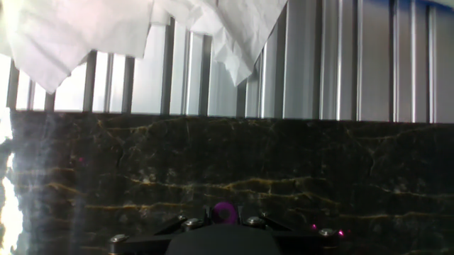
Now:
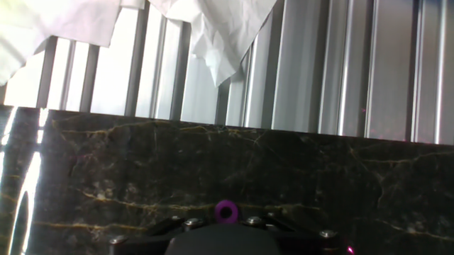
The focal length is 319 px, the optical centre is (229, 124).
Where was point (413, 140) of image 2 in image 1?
[395, 120]
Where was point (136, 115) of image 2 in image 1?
[170, 112]
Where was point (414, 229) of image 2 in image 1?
[399, 190]
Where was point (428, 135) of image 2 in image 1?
[407, 116]
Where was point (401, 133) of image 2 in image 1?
[386, 115]
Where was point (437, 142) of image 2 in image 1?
[413, 120]
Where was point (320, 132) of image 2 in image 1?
[322, 118]
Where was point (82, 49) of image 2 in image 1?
[119, 61]
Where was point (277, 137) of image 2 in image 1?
[288, 124]
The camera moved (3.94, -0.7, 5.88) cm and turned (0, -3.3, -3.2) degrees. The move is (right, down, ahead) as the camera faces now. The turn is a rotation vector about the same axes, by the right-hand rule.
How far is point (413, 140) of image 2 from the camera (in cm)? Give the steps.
Same point in image 1: (395, 120)
Lens distortion: small
Corrected for the turn = (395, 120) rotated by (0, 3.3, 3.2) degrees = (419, 130)
Parallax in y = 130 - 140 = -10 px
Pixels from centre = 130 - 124 = 6 px
Depth = (focal length · move down - pixels from centre · move ahead) / parallax = (319 · (-0.7) - 6 · 5.88) / (-10) = (-223.3 - 35.28) / (-10) = -258.58 / (-10) = 25.9 cm
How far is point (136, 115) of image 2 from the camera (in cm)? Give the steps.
Same point in image 1: (170, 112)
Lens distortion: small
Corrected for the turn = (170, 112) rotated by (0, 3.3, 3.2) degrees = (190, 109)
Parallax in x = 190 - 136 = 54 px
Pixels from centre = 190 - 229 = -39 px
Depth = (focal length · move right - pixels from centre · move ahead) / parallax = (319 · 3.94 - (-39) · 5.88) / 54 = (1256.86 - (-229.32)) / 54 = 1486.18 / 54 = 27.5 cm
